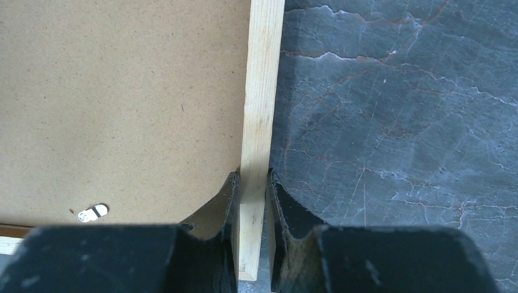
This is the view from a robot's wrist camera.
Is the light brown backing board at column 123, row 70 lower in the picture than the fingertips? no
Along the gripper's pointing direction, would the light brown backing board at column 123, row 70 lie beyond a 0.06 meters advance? no
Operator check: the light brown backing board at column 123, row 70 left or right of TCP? left
